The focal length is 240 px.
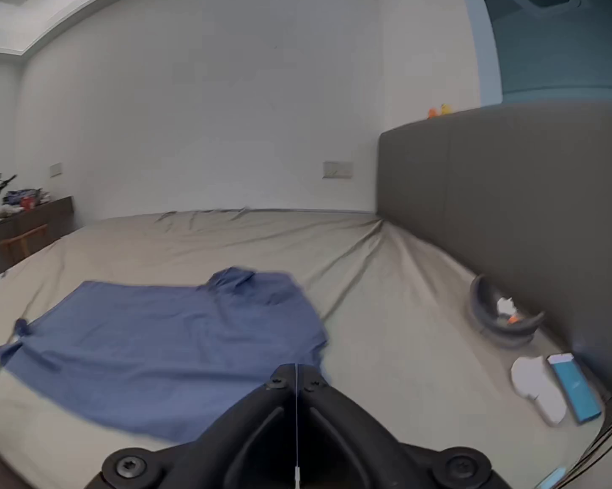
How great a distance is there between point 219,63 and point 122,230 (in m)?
1.140

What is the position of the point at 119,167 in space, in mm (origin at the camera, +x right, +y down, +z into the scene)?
(-1253, -557, 1267)

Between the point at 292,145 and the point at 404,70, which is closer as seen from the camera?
the point at 404,70

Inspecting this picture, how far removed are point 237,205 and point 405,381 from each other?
1350 mm

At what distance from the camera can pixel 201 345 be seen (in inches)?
13.63

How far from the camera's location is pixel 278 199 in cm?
144.3

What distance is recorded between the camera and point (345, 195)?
4.793 ft

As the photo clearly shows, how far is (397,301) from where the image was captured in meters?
0.502

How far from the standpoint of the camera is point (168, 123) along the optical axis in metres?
1.231

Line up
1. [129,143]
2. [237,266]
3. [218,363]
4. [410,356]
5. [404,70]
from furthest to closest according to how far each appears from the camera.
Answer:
[129,143], [404,70], [237,266], [410,356], [218,363]

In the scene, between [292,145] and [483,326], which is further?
[292,145]

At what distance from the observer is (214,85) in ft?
3.911

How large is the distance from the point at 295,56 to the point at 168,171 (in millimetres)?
1056

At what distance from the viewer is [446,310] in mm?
463

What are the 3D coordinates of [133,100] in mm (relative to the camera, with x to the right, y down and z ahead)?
(-1115, -990, 1139)

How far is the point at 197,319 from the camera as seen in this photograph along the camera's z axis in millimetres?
414

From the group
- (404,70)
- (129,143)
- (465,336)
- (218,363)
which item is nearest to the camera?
(218,363)

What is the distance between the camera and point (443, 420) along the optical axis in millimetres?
217

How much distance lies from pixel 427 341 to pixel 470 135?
0.602m

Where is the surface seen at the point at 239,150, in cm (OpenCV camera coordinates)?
(-39.1, -56.5, 133.5)

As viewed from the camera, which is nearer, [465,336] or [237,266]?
[465,336]

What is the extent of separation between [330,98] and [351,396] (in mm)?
1474

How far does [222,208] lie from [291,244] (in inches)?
30.07
